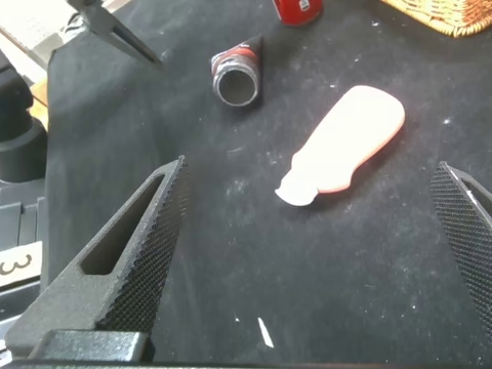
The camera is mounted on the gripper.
(1) Comparing the white cap at pixel column 295, row 191 with the pink squeeze bottle at pixel column 362, row 123, is it an error to call the white cap at pixel column 295, row 191 the larger one?
Solution: yes
(2) Is it false that the pink squeeze bottle at pixel column 362, row 123 sits left of the photo's centre?
Solution: yes
(3) False or true: the pink squeeze bottle at pixel column 362, row 123 is not larger than the white cap at pixel column 295, row 191 in real life?
Solution: false
